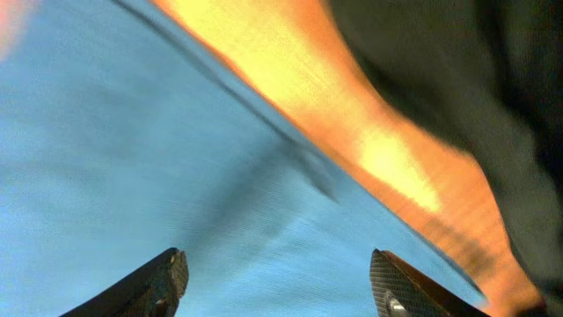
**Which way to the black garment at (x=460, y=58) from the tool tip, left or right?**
right

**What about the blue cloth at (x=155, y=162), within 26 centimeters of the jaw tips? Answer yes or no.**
yes

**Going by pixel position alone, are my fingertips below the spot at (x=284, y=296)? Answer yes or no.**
no

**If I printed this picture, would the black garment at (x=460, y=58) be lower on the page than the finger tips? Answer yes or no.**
no

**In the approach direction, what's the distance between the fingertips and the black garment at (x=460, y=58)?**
7.7 centimeters

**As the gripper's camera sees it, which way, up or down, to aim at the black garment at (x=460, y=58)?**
up

